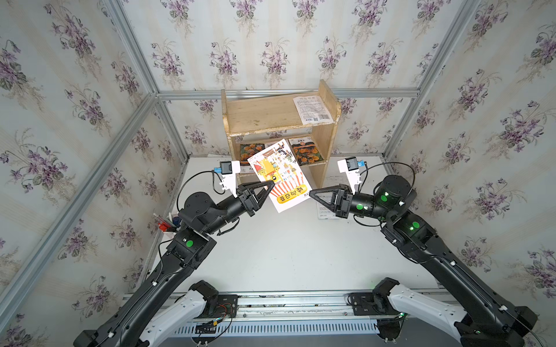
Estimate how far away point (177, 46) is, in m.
0.83
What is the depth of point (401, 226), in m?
0.47
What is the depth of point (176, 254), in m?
0.46
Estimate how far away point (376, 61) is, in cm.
89.1
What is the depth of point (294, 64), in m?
0.90
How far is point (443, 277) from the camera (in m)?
0.44
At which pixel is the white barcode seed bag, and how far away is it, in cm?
(310, 108), 78.2 cm
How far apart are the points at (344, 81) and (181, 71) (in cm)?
71.3
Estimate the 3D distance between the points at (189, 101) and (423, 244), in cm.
104.9
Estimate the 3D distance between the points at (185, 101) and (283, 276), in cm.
89.8
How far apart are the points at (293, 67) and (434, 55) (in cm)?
57.4
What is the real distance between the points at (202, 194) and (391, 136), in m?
1.10
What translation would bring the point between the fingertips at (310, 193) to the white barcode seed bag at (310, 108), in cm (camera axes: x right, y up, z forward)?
3.2, 29.3, 21.7
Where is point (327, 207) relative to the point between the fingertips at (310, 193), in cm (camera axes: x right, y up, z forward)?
4.1, -3.5, -2.0
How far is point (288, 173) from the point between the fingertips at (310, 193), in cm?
7.9
